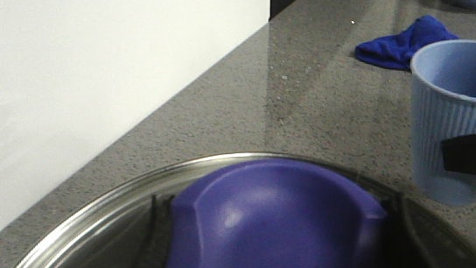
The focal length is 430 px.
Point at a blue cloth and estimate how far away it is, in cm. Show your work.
Location: (408, 43)
Endpoints: (368, 64), (447, 29)
Apparent size = √((447 − 368)² + (64 − 29)²) = 86 px
Real size ≈ 12.8 cm
Distance from the camera = focal length × real size ÷ apparent size = 430 × 12.8 ÷ 86 = 64.0 cm
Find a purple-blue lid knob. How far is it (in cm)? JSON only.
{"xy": [270, 237], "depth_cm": 11.2}
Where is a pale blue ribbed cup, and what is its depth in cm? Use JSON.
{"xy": [468, 100], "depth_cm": 27.5}
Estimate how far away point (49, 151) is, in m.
0.367
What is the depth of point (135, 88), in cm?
45.5
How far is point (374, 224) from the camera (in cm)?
10.9
